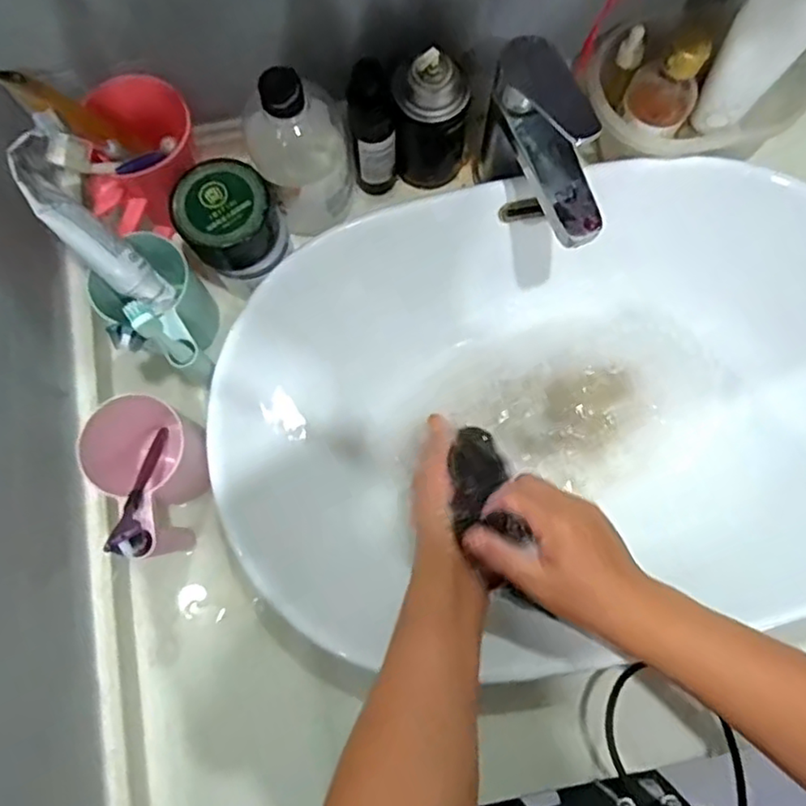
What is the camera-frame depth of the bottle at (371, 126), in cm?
52.4
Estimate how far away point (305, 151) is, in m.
0.483
